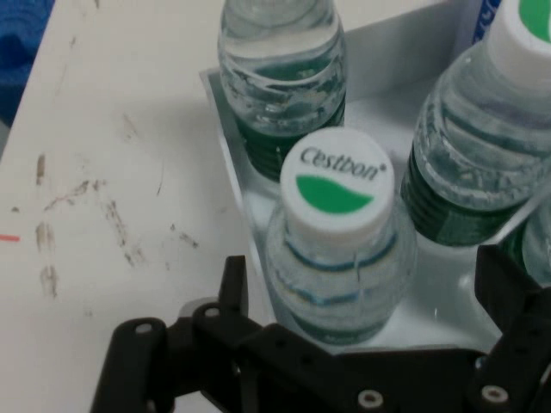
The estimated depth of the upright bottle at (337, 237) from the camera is 14.2 centimeters.
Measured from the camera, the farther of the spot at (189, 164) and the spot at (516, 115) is the spot at (189, 164).
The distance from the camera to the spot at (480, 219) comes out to 23.8 centimeters.
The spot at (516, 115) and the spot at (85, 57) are 32.8 centimeters apart.
